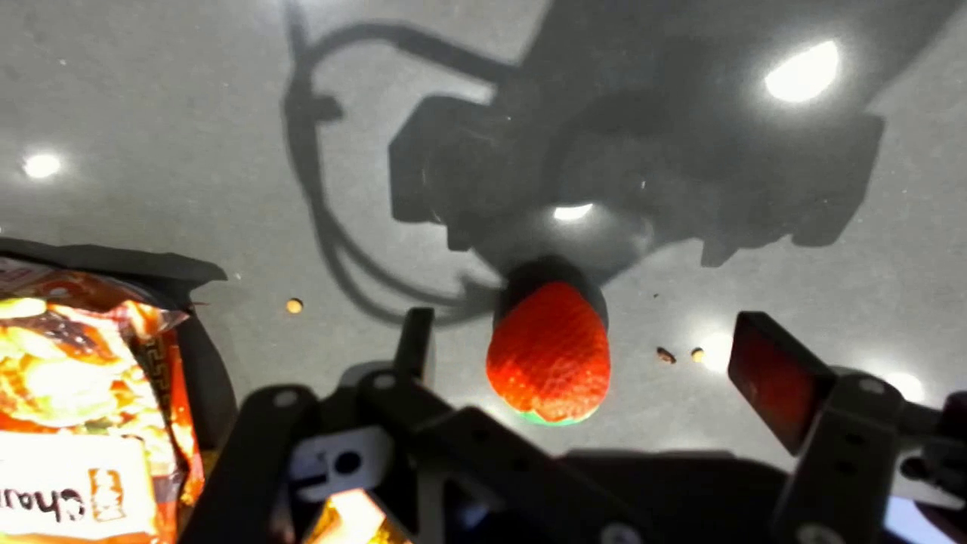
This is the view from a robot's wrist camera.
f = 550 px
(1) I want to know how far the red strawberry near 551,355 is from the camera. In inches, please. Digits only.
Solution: 7.2
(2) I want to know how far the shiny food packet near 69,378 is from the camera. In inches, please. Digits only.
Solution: 8.2
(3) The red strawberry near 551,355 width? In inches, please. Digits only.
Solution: 1.8
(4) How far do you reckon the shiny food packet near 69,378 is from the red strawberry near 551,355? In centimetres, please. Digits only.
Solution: 18.0
